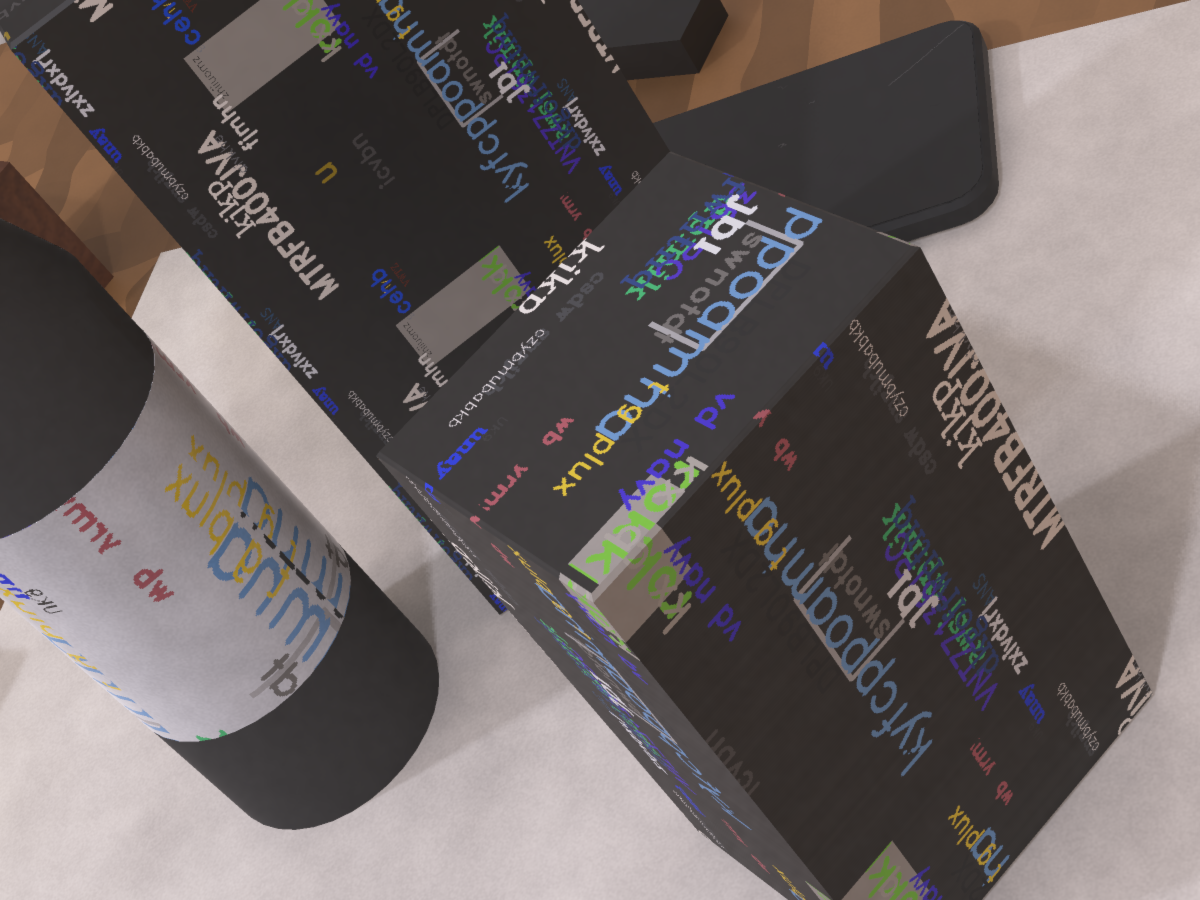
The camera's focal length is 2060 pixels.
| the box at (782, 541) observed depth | 12.5 inches |
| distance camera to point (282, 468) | 22.6 inches |
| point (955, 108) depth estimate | 20.6 inches |
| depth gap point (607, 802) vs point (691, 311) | 4.6 inches |
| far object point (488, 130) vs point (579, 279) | point (488, 130) |
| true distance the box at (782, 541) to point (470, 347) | 5.9 inches |
